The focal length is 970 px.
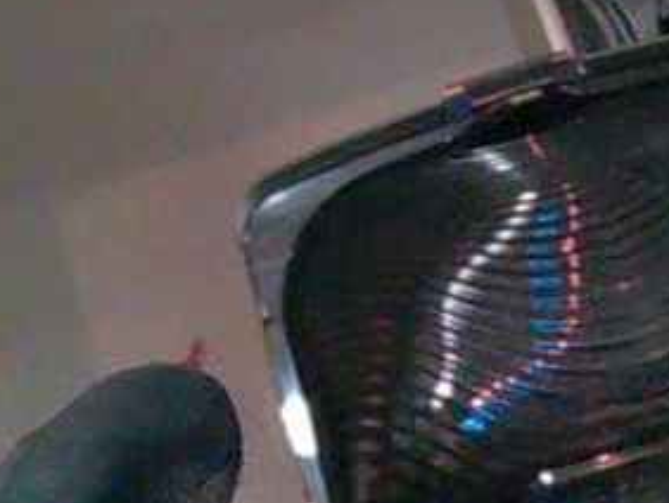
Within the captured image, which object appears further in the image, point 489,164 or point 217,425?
point 489,164

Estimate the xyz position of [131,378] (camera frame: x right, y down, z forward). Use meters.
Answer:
(-0.019, 0.012, 0.095)

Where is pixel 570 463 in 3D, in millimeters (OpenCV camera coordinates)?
(159, 145, 633)

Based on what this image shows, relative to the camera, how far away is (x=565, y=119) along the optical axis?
751 mm

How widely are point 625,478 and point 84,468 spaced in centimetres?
61.9

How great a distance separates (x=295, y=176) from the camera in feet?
2.601

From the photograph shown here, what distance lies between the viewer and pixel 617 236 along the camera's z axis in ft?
2.236

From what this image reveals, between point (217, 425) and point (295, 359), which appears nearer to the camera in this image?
point (217, 425)

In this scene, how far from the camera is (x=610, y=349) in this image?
2.130ft

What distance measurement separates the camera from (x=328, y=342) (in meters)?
0.719

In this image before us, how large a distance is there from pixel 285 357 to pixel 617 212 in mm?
270

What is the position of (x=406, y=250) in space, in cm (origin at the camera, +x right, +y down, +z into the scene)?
(5.4, 0.1, 72.2)

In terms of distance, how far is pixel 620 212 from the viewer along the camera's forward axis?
690 mm

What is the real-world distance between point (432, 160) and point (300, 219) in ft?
0.376

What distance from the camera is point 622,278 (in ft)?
2.188

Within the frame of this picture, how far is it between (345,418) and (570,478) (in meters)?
0.165

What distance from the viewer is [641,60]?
0.763 m

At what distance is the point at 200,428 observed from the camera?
9.3 centimetres

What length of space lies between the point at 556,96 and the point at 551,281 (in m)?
0.166

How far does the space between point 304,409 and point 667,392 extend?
261mm
